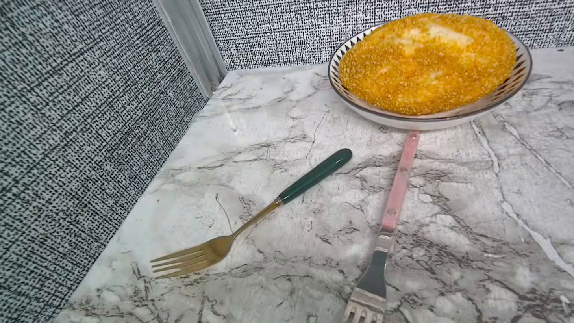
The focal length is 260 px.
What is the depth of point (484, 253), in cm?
18.6
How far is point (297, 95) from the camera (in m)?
0.34
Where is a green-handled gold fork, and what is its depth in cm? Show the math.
Pixel: (249, 224)
Edge pixels: (157, 277), (323, 179)
Size in pixels = sqrt((323 - 157)^2 + (277 - 179)^2) = 193 px
True size: about 15.8 cm
Depth = focal length * true size / size in pixels = 260 * 15.8 / 193 = 21.3 cm
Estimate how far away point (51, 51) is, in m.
0.26
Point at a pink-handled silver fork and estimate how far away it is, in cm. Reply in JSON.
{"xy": [383, 262], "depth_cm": 18.9}
